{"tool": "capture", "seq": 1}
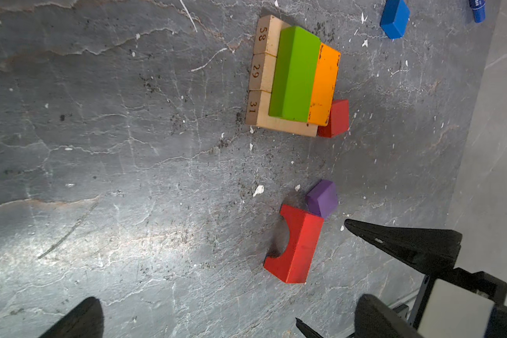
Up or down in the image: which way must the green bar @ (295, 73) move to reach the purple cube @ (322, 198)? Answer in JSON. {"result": "down"}
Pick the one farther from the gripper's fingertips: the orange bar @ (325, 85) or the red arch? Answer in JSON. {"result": "orange bar"}
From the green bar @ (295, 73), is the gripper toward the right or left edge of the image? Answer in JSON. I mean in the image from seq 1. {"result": "left"}
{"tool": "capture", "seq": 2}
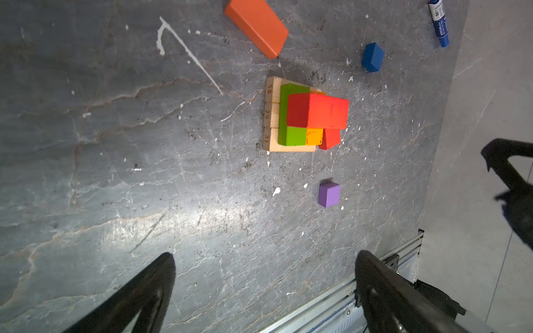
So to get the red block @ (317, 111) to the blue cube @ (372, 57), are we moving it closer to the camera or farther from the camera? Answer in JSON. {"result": "farther"}
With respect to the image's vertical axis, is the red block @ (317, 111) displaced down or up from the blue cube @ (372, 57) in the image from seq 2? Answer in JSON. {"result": "down"}
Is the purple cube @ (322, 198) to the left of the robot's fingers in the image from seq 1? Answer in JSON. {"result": false}
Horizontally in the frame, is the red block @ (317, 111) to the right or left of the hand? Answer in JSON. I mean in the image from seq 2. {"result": "right"}
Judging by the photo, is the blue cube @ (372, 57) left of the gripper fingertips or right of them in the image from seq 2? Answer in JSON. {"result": "right"}
